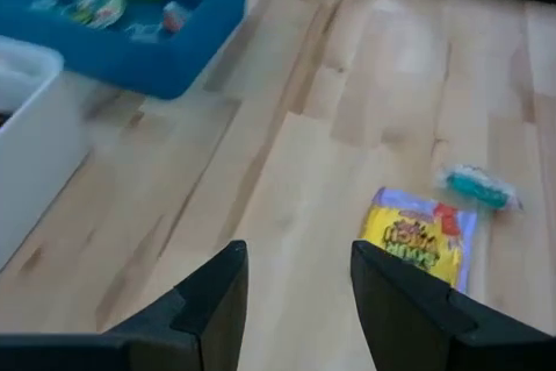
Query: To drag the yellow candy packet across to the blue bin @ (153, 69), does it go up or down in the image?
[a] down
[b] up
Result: b
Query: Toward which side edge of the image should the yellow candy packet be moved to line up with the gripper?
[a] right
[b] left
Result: b
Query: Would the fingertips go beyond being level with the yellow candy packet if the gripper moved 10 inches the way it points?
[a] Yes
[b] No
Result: a
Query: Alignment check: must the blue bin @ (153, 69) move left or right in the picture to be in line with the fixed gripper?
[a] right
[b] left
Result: a
